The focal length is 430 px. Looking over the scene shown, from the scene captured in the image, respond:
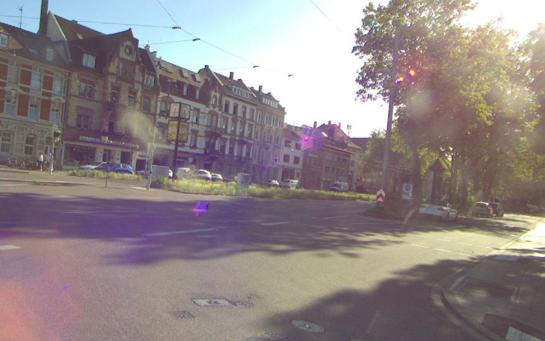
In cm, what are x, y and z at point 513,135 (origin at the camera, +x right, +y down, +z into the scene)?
(2685, -372, 5089)

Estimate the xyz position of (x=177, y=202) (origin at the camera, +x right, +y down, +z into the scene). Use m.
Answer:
(-4.25, 1.40, 19.16)

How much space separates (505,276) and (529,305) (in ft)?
9.17

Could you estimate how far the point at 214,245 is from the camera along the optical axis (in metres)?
9.40

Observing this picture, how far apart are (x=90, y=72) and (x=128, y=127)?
334 inches

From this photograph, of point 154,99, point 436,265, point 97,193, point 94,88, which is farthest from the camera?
point 154,99

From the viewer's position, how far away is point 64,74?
4880cm

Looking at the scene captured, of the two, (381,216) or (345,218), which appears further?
(381,216)

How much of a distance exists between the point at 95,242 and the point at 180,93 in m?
59.4

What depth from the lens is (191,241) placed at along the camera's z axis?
953 centimetres

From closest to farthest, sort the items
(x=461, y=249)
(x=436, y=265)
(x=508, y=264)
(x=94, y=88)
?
1. (x=436, y=265)
2. (x=508, y=264)
3. (x=461, y=249)
4. (x=94, y=88)

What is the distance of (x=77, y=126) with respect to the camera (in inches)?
2210

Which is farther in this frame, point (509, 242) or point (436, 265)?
point (509, 242)

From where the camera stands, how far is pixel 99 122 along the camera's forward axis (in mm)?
52941

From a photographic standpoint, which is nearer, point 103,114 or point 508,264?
point 508,264

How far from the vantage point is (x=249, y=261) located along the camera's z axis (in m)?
8.17

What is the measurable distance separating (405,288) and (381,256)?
351cm

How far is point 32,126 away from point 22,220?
4221cm

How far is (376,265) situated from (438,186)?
132ft

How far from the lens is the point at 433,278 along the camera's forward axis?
9.12m

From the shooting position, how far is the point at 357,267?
9.09 meters

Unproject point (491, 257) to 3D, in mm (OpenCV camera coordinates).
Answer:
(6850, 2634, 14167)

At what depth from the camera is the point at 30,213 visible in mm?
10300
